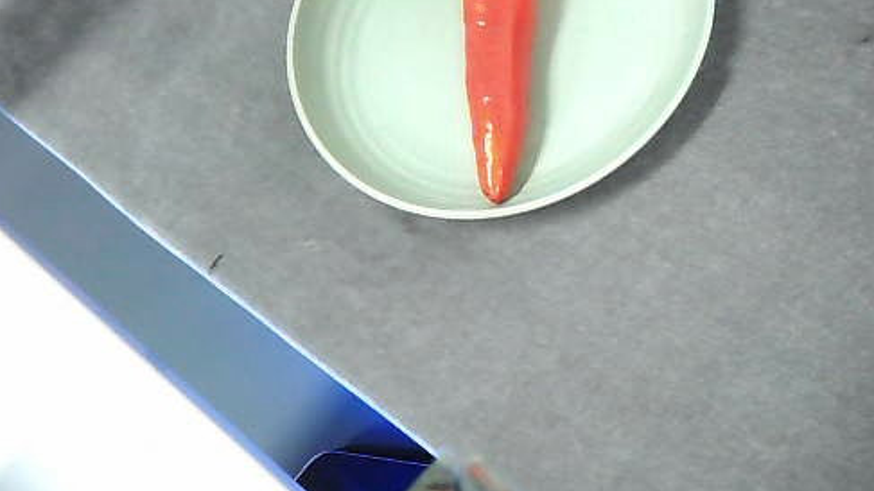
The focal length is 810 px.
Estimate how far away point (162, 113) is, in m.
0.432
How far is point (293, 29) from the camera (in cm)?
39.4
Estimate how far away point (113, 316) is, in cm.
40.5
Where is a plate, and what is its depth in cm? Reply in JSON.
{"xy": [625, 27], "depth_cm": 37.6}
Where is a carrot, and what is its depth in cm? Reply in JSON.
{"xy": [499, 38], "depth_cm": 36.1}
